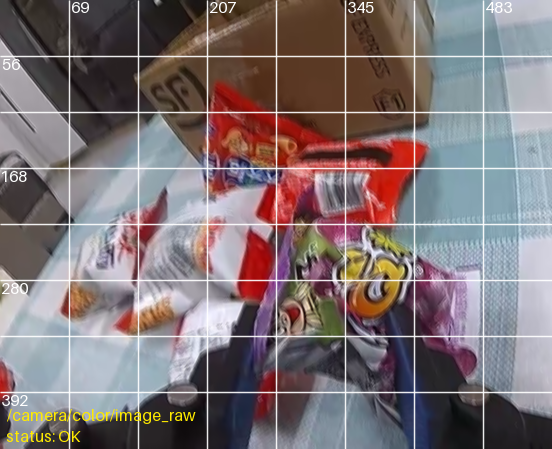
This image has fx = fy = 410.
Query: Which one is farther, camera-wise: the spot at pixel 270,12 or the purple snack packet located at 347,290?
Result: The spot at pixel 270,12
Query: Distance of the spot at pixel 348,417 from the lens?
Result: Approx. 16.1cm
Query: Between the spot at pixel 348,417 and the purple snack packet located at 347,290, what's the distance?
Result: Approx. 7.5cm
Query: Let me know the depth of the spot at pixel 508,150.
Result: Approx. 20.9cm
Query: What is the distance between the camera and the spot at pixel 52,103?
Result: Approx. 306.3cm
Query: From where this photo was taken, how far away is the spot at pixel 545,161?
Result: Approx. 18.8cm
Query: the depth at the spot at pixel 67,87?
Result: Approx. 288.5cm
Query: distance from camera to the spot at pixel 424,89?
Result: Approx. 26.4cm
